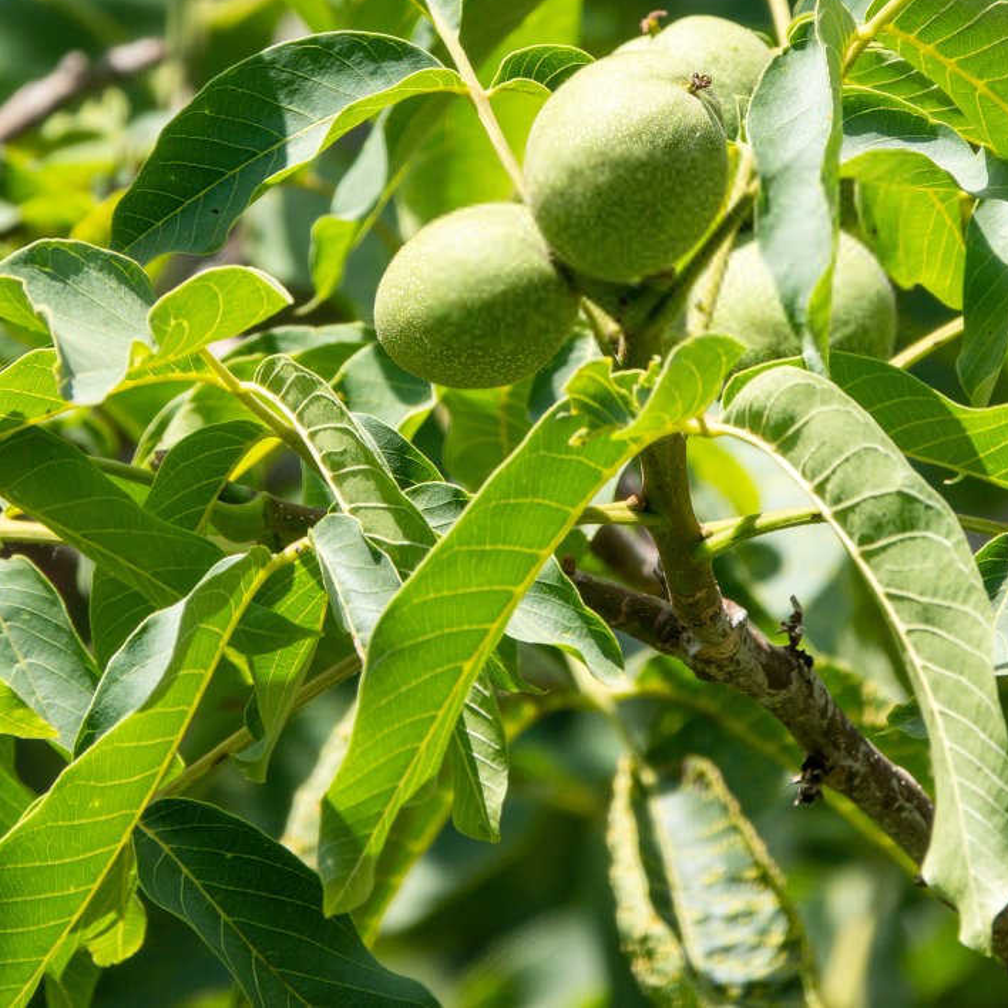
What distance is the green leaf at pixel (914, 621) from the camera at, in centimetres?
Approx. 55.9 centimetres.

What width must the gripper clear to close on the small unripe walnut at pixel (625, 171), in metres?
Approx. 0.040 metres.

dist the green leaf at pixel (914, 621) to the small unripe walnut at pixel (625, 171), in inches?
Approx. 4.3 inches.

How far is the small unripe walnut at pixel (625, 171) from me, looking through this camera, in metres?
Approx. 0.607 metres.

